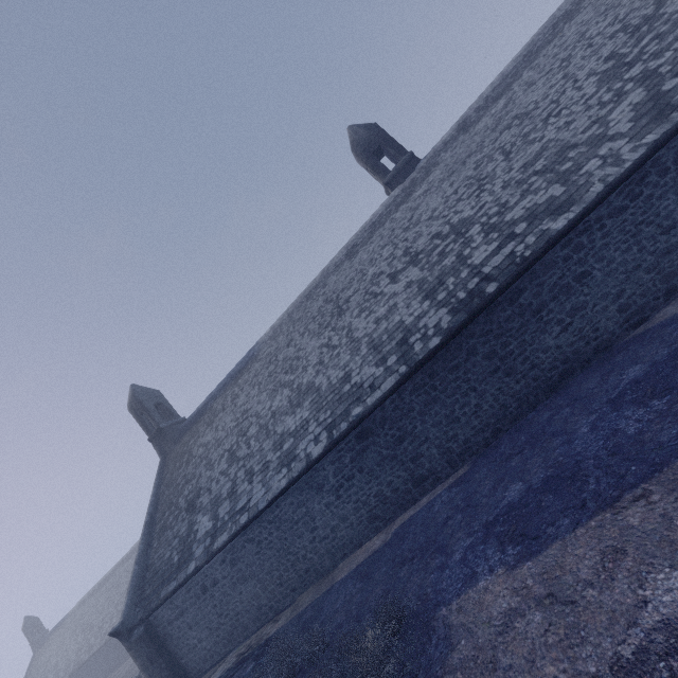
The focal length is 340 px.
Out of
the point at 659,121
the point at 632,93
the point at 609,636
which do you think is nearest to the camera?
the point at 609,636

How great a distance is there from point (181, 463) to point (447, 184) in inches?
697

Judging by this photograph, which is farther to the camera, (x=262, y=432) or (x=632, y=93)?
(x=262, y=432)

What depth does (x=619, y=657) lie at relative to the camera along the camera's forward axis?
308cm

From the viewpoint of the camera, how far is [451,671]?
4309 mm

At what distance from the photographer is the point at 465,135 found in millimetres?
14328

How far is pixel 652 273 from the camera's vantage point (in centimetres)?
791

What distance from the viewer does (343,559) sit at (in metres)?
10.4

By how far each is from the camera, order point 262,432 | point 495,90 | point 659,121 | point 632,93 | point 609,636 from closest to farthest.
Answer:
point 609,636 → point 659,121 → point 632,93 → point 262,432 → point 495,90

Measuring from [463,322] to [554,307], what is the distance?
2199mm

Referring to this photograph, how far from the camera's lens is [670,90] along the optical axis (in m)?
8.05

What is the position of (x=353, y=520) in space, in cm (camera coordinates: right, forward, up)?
(43, 1029, -551)

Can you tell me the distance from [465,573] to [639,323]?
7.00 meters

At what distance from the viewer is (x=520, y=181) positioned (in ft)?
33.4

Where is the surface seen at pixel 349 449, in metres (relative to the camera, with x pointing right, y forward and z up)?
(0.30, 10.22, -3.34)

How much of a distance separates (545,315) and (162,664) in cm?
1736

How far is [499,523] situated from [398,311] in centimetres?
658

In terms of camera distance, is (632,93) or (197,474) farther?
(197,474)

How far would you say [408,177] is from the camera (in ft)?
51.0

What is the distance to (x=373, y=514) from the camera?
10.1 meters

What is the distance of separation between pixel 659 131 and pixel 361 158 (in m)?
11.2

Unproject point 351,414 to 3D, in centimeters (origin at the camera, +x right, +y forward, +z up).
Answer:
(37, 1018, -227)

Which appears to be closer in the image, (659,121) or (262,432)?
(659,121)
